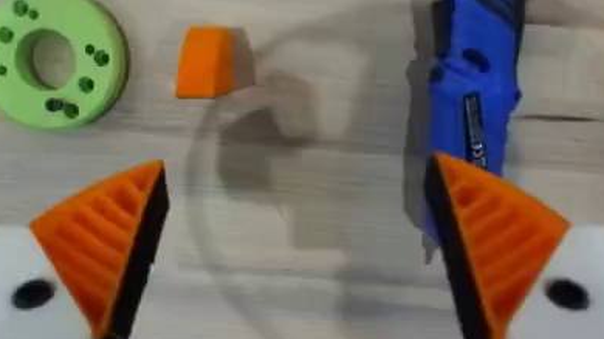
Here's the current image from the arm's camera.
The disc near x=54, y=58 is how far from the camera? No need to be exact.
14 in
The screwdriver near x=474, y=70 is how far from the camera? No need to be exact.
13 in
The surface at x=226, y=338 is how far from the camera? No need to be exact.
16 in
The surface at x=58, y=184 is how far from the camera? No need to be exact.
15 in
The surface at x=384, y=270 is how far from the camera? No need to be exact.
15 in
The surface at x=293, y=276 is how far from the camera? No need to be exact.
15 in
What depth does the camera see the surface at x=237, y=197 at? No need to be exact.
15 in
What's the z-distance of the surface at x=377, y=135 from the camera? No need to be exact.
15 in
